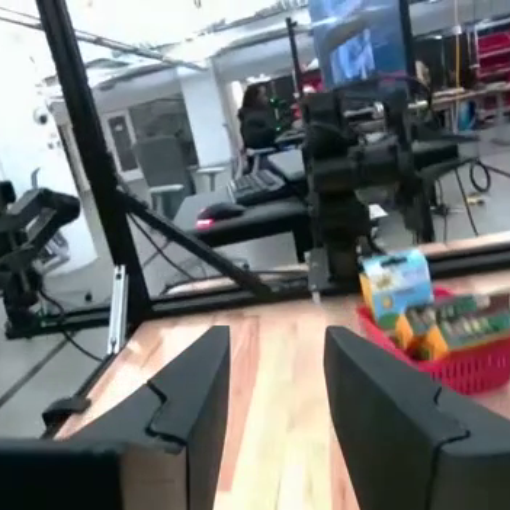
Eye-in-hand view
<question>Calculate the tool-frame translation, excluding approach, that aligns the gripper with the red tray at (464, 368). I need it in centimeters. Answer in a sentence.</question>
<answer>The in-plane displacement from the gripper axis to the red tray at (464, 368) amounts to 20.2 cm right and 18.6 cm down.</answer>
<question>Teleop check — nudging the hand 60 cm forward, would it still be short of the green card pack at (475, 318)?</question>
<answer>Nope</answer>
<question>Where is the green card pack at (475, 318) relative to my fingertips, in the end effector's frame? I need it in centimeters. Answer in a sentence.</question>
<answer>It's 20.7 cm right, 13.8 cm down and 28.3 cm forward in the gripper's frame.</answer>
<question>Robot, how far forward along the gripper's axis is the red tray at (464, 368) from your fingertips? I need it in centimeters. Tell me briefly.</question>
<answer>27.7 cm more.</answer>
